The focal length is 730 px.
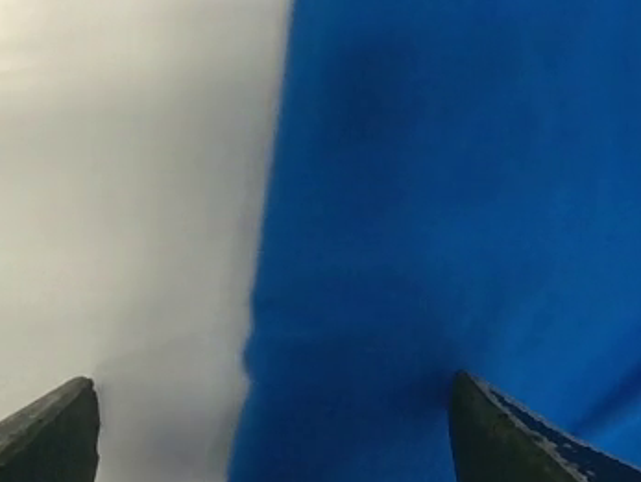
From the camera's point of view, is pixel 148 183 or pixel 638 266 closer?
pixel 148 183

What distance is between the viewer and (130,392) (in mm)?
149

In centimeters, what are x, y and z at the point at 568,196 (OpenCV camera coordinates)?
(6.2, -1.1, 18.6)

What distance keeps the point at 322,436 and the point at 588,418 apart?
0.083 m

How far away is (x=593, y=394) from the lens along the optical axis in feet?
0.663

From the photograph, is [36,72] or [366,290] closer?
[36,72]

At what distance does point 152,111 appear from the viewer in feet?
0.470

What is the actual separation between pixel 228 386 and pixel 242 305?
0.73 inches

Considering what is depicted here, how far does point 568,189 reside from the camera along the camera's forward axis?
7.31 inches

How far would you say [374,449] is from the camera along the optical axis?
0.558 feet

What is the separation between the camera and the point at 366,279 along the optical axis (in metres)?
0.162

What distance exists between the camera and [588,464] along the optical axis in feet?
0.323

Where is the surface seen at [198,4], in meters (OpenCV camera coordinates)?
(-0.024, -0.046, 0.145)

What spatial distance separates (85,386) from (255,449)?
44mm

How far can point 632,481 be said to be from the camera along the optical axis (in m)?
0.093

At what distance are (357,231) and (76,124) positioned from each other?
0.203ft

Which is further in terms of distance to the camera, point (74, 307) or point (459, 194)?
point (459, 194)

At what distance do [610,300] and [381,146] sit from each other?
86 mm

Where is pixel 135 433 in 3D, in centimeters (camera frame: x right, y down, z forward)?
(-3.9, 4.1, 15.0)

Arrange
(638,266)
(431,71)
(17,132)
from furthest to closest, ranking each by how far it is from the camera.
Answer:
(638,266) > (431,71) > (17,132)

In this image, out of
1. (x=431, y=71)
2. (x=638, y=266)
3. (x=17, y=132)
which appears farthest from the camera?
(x=638, y=266)

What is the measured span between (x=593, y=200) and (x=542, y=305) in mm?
30

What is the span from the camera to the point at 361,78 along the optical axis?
6.08 inches
